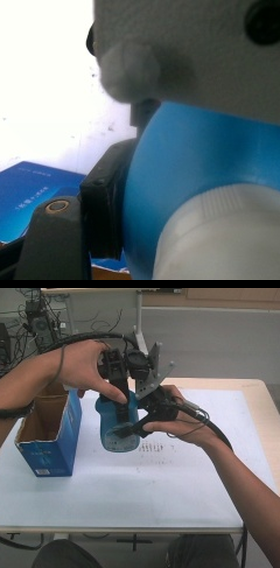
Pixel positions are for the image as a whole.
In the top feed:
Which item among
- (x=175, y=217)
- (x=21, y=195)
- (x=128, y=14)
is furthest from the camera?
(x=21, y=195)

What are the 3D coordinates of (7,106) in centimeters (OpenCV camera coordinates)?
(-18.6, -4.8, 39.7)

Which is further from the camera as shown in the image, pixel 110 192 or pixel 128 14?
pixel 110 192

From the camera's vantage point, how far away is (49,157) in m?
0.406

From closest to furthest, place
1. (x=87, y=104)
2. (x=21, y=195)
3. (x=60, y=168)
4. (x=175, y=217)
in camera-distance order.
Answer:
(x=175, y=217), (x=21, y=195), (x=87, y=104), (x=60, y=168)

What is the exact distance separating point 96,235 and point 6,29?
0.370 m

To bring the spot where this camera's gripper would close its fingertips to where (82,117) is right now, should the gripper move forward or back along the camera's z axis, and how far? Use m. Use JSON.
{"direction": "forward", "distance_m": 0.267}

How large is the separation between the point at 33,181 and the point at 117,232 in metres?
0.308

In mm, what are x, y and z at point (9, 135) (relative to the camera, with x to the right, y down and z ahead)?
(-188, -6, 409)

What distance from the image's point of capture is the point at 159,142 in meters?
0.074

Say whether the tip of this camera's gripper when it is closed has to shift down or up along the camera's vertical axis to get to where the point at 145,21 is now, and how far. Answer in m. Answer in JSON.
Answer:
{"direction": "up", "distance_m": 0.025}

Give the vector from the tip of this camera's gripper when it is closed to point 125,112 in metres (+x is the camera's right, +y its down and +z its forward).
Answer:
(-0.047, -0.046, 0.252)

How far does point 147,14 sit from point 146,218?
5.5 cm

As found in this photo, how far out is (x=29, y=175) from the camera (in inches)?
14.71

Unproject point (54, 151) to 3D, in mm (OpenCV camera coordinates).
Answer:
(-124, 17, 401)

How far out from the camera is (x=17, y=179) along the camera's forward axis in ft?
1.182

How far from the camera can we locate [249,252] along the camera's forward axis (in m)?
0.043

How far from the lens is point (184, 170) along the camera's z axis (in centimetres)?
6.7

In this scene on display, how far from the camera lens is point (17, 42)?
14.47 inches

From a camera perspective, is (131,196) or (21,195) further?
(21,195)

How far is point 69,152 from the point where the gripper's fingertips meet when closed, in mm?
315

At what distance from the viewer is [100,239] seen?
0.268ft

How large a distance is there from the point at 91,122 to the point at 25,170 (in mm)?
113

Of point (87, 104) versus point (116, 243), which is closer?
point (116, 243)

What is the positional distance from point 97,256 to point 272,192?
5.7 centimetres

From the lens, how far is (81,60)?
35.6 centimetres
